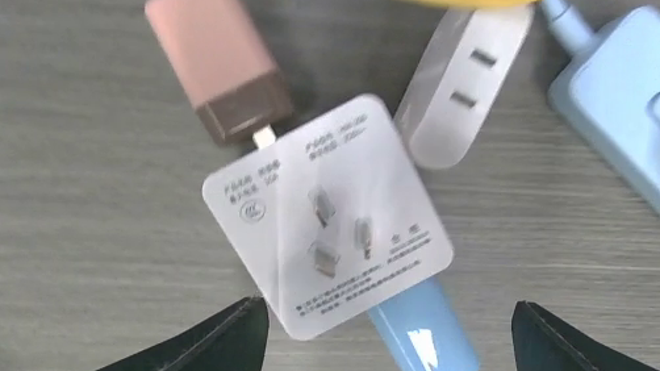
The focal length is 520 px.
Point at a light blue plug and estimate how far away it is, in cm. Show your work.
Position in the image: (418, 326)
Edge pixels: (394, 357), (459, 323)
Span in the image = sqrt((459 - 394)**2 + (357 - 323)**2) = 73 px
Physical span ~ 2.5 cm
Depth = focal length * physical span / span in the image = 520 * 2.5 / 73 = 17.8 cm
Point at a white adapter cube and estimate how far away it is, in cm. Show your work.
Position in the image: (325, 212)
Edge pixels: (245, 265), (417, 174)
Span in the image = sqrt((417 - 245)**2 + (265 - 174)**2) = 195 px
Physical span ~ 5.8 cm
Depth = focal length * physical span / span in the image = 520 * 5.8 / 195 = 15.5 cm
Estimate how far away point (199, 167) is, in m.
0.205
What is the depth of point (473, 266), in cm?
22.6
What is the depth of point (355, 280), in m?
0.159
